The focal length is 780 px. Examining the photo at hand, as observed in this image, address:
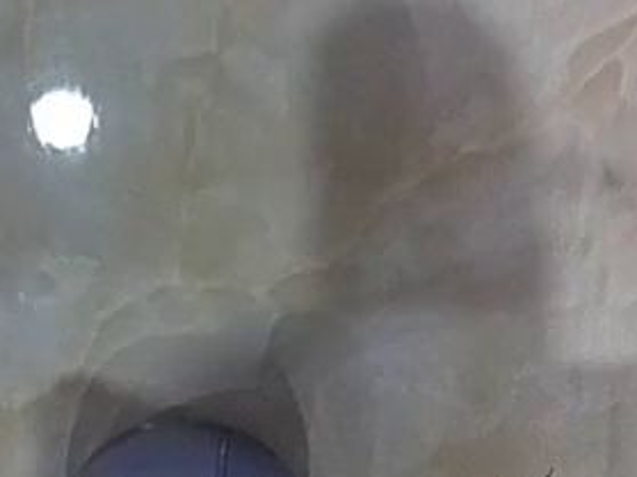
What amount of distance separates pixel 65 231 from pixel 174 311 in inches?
1.02

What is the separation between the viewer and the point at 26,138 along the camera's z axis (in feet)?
0.46

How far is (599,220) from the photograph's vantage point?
6.14 inches

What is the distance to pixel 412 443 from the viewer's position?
0.517ft

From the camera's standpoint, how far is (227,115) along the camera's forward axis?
0.14 metres

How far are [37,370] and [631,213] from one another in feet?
0.41

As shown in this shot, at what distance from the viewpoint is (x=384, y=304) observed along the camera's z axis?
0.500 ft

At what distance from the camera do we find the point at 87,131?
5.52 inches

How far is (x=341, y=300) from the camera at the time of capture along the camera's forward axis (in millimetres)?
151

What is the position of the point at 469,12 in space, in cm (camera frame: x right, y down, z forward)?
(3.0, -4.3, 14.6)

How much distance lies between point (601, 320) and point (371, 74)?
72 mm

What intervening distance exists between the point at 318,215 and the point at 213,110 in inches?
1.10

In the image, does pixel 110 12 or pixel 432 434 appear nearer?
pixel 110 12

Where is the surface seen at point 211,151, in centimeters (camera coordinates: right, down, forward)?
(-2.0, -1.6, 14.4)

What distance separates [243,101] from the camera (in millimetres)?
143

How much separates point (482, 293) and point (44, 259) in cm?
8.6

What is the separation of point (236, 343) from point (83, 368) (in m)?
0.03

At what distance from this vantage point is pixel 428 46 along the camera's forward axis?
5.75 inches

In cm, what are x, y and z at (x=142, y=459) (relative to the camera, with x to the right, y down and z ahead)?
(-2.9, 3.9, 13.0)
